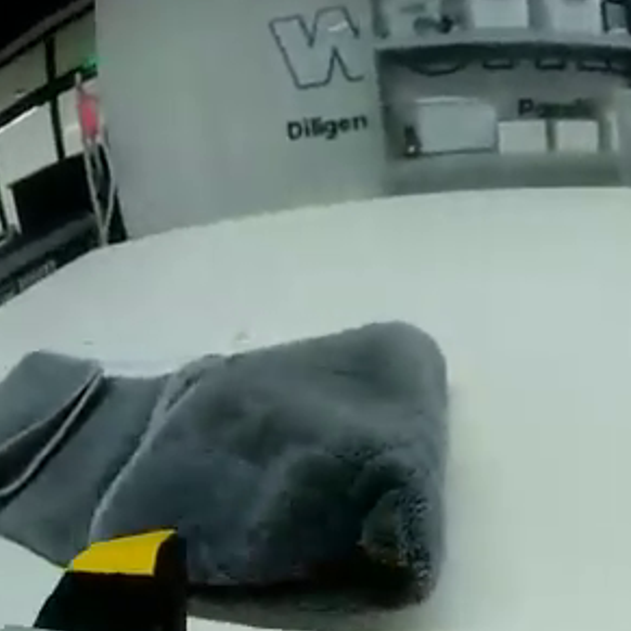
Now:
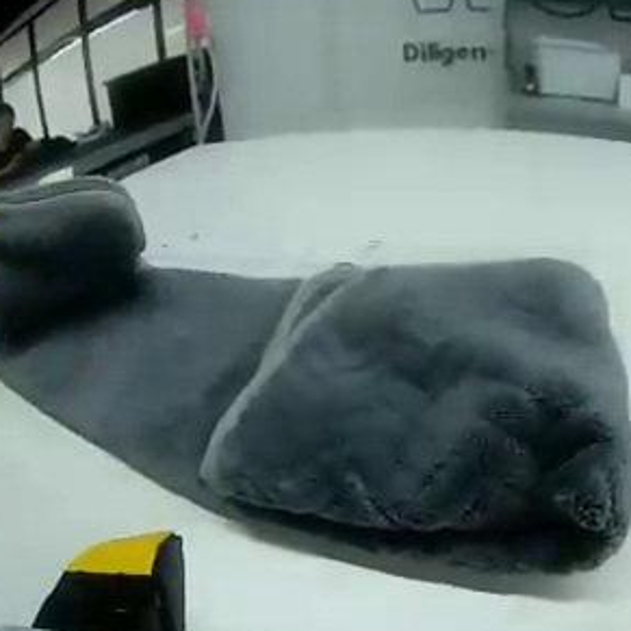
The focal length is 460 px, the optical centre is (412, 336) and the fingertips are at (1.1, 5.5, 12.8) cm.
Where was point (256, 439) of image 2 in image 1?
[125, 519]
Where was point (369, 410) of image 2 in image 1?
[211, 484]
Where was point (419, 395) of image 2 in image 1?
[249, 466]
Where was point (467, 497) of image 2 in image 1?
[290, 550]
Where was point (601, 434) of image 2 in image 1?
[397, 480]
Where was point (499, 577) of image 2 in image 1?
[341, 619]
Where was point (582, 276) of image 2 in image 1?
[411, 333]
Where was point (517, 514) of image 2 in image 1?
[335, 561]
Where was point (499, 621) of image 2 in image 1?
out of view
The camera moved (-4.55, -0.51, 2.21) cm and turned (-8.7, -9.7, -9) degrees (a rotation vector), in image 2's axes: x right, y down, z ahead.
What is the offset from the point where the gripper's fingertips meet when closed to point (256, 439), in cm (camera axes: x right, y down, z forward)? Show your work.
Same point in image 1: (125, 519)
Lens distortion: too large to triangulate
Depth ≈ 16.6 cm
Right of the camera ≈ -6.0 cm
Down from the camera ≈ 4.0 cm
Offset = (right, down, depth) - fingertips = (-6.0, 4.0, 16.6) - (1.1, 5.5, 12.8) = (-7.1, -1.5, 3.8) cm
Between the fingers? no
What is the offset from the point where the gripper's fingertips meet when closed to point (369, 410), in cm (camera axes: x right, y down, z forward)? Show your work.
Same point in image 1: (211, 484)
Lens distortion: too large to triangulate
Depth ≈ 17.7 cm
Right of the camera = (x - centre x) × depth / focal length = (369 - 412) × 17.7 / 460 = -1.7 cm
Down from the camera = (y - centre y) × depth / focal length = (410 - 336) × 17.7 / 460 = 2.8 cm
Offset = (right, down, depth) - fingertips = (-1.7, 2.8, 17.7) - (1.1, 5.5, 12.8) = (-2.8, -2.7, 4.9) cm
Between the fingers? no
